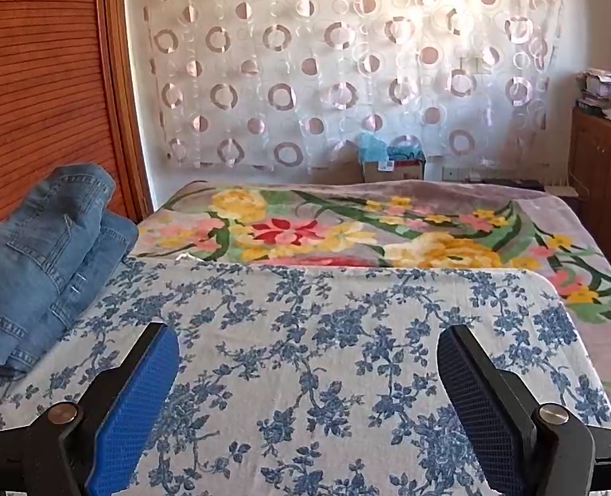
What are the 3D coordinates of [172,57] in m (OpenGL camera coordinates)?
(-0.709, 0.998, -1.981)

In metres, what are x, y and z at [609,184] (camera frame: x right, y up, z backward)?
(1.306, 0.253, -1.448)

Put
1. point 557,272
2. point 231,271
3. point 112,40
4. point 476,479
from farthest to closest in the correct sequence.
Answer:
point 112,40 → point 557,272 → point 231,271 → point 476,479

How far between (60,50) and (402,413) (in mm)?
1208

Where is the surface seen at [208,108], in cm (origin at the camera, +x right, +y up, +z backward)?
(-51.1, 72.9, -208.0)

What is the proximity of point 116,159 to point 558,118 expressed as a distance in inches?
78.49

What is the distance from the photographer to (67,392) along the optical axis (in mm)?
326

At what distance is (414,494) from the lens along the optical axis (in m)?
0.25

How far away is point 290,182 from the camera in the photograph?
2188 mm

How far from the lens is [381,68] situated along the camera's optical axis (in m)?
1.86

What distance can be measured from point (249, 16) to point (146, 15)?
59.4cm

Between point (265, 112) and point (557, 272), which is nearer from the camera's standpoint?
point (557, 272)

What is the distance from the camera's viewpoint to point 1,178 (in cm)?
80.1

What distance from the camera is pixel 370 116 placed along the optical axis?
197.8 centimetres

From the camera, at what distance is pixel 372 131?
2007 mm

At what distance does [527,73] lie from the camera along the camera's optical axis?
1.70m

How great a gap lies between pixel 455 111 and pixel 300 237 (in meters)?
1.20

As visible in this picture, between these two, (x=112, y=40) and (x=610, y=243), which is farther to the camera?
(x=610, y=243)

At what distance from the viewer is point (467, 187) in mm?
1394

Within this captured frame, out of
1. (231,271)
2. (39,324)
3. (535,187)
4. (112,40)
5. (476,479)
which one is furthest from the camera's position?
(535,187)

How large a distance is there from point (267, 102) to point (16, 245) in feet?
5.94

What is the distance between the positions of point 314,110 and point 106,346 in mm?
1802

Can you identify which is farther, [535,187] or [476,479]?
[535,187]
